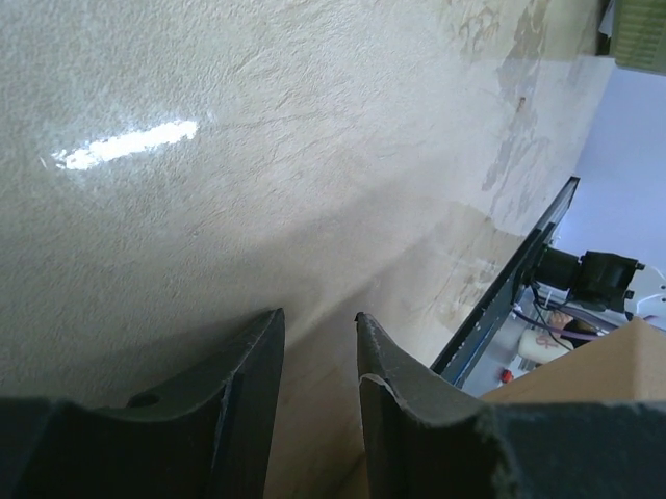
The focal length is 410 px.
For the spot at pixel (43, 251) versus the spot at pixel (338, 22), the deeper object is the spot at pixel (338, 22).
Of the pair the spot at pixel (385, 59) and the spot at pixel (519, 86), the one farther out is the spot at pixel (519, 86).
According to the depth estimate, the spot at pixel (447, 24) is 0.176 metres from the camera.
